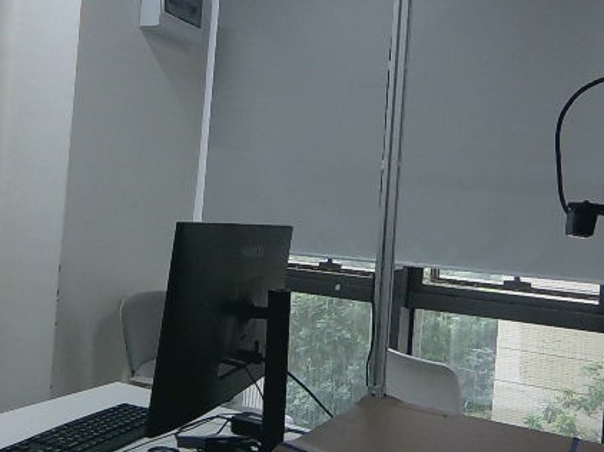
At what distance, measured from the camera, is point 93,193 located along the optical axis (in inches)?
92.83

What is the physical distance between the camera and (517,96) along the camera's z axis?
2.415m

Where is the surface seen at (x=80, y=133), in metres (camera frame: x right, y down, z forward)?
(-0.763, -0.319, 2.285)

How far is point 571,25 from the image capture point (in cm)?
234.3

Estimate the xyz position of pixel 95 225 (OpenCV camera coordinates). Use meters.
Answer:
(-0.736, -0.003, 2.367)

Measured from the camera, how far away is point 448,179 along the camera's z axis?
98.98 inches

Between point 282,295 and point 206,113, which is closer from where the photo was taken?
point 282,295

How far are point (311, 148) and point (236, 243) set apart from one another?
168.2 cm

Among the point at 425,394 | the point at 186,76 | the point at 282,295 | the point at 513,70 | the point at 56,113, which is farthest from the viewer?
the point at 186,76

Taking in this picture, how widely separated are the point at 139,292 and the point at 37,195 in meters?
0.547

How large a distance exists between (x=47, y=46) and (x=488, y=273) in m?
1.770

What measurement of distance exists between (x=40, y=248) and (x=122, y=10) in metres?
0.912

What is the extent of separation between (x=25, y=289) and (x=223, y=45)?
135.0 centimetres

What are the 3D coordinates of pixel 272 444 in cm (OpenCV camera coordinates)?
(-5.1, 37.8, 116.2)

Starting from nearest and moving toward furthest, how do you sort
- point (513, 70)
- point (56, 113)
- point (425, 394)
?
point (425, 394) < point (56, 113) < point (513, 70)

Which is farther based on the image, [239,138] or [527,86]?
[239,138]

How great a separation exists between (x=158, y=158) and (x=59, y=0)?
690mm

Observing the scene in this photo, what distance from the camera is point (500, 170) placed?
2.442 m

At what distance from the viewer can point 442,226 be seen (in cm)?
252.6

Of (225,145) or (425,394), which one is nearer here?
(425,394)

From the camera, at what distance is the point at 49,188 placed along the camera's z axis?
2.262 m

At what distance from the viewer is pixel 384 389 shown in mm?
1397

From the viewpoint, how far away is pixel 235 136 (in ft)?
9.529
